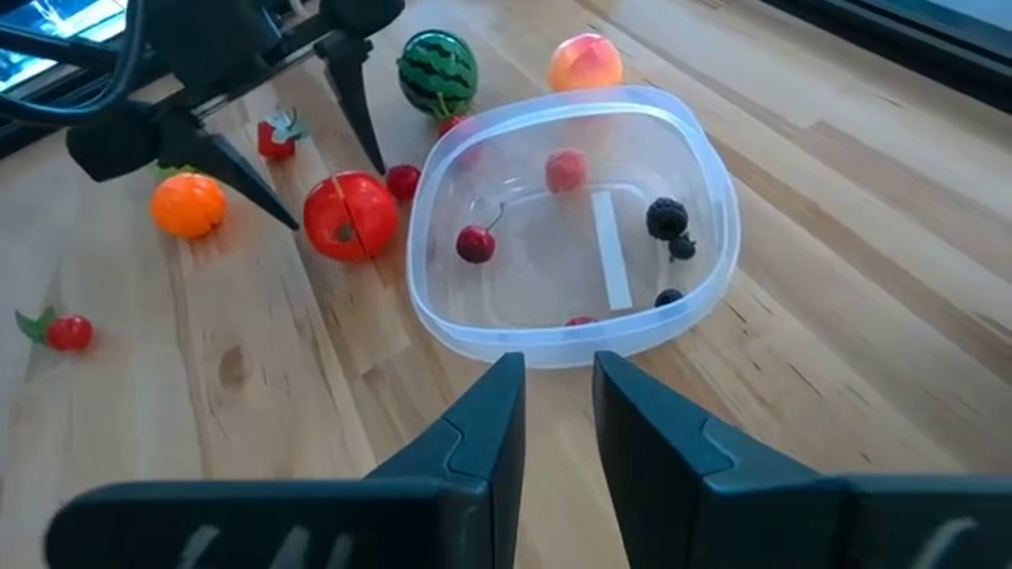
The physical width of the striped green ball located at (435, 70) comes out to 6.0 centimetres.
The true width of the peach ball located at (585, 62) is 5.1 centimetres.
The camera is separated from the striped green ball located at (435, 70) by 37.6 centimetres.
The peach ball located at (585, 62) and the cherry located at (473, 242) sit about 15.7 centimetres from each other.
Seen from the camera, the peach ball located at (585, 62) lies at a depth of 36.3 centimetres.
